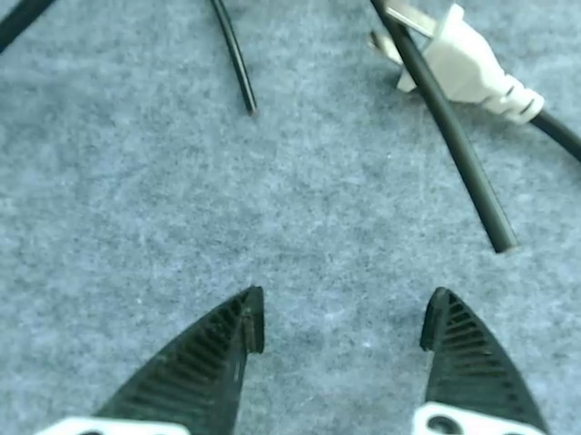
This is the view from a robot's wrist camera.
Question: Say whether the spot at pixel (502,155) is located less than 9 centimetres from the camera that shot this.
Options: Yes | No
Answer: No

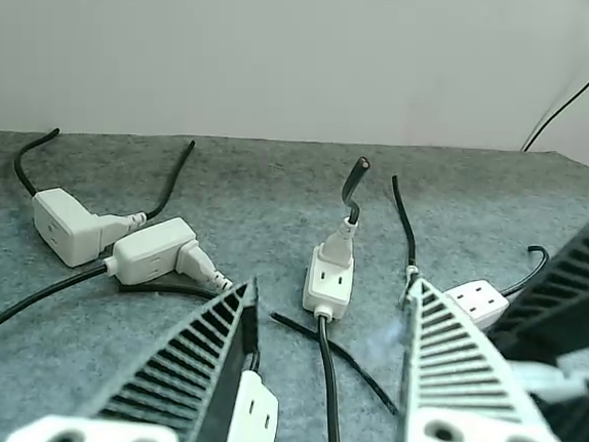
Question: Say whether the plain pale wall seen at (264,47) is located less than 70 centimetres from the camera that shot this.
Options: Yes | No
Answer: Yes

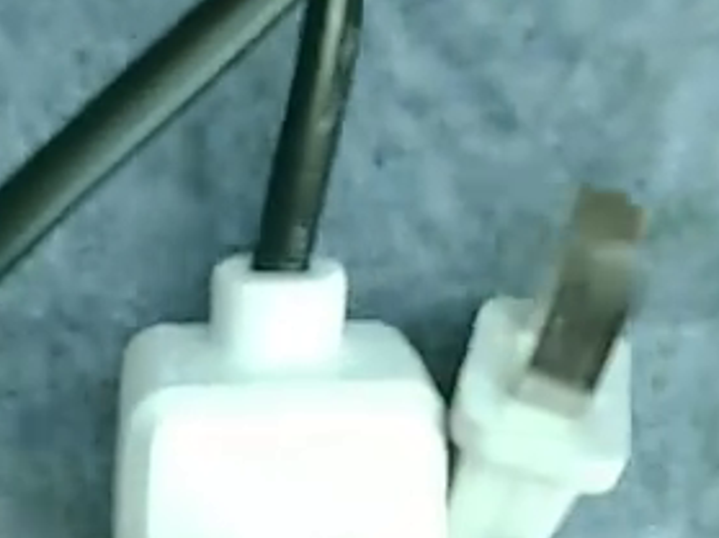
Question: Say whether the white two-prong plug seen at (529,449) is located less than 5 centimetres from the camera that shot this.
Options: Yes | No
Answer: No

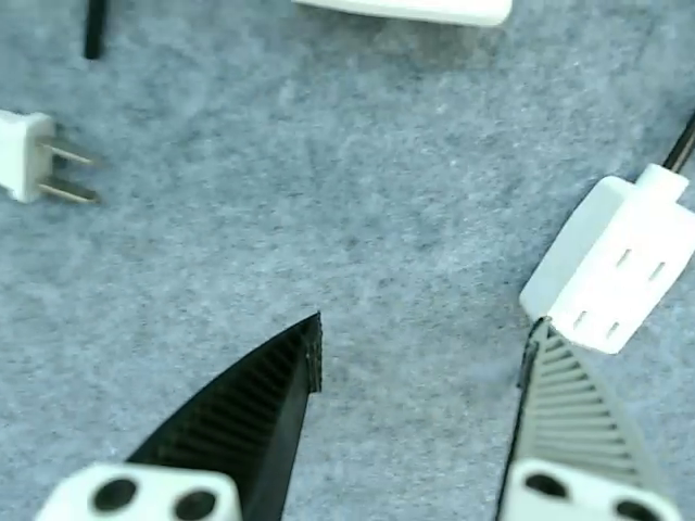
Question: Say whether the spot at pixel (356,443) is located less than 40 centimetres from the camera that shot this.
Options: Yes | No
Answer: Yes

